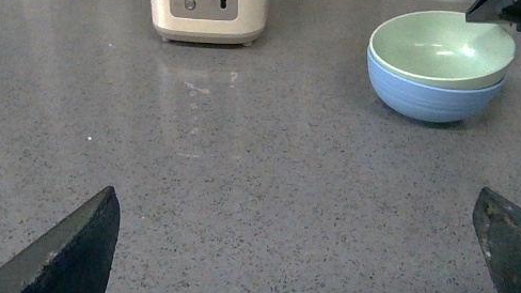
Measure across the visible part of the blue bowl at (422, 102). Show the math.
Physical span ≈ 10.6 cm
Edge pixels: (371, 79), (486, 104)
Apparent span = √((486 − 371)² + (104 − 79)²) = 118 px
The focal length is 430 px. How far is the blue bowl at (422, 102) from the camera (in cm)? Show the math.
Distance = focal length × physical span ÷ apparent span = 430 × 10.6 ÷ 118 = 38.6 cm
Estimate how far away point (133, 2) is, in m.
0.711
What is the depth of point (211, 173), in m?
0.352
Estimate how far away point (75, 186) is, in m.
0.332
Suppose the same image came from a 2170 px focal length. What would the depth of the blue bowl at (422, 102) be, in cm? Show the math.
Distance = focal length × physical span ÷ apparent span = 2170 × 10.6 ÷ 118 = 194.9 cm
